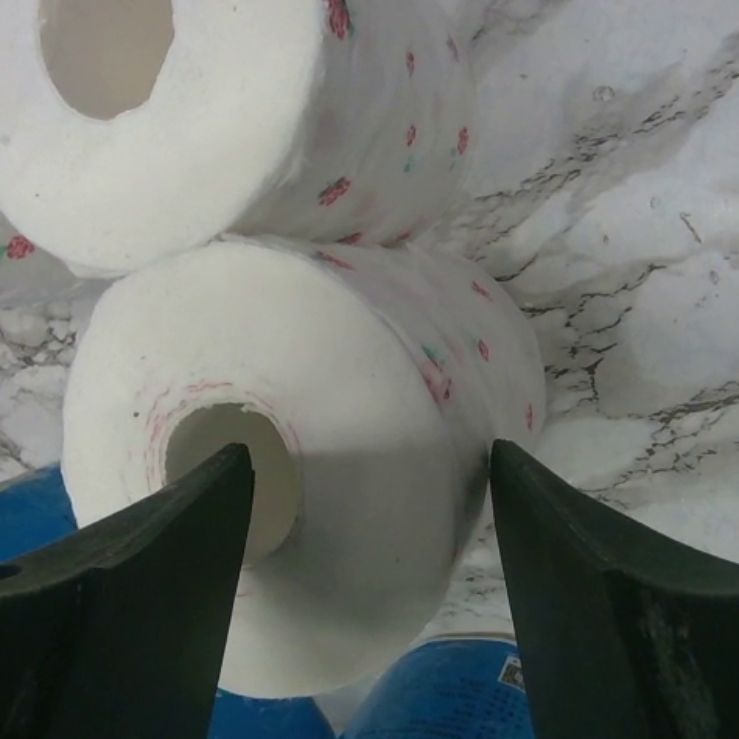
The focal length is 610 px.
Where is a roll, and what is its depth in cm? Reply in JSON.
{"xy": [369, 372], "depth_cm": 12.1}
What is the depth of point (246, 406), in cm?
13.5
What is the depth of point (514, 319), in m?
0.208
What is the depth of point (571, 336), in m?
0.217
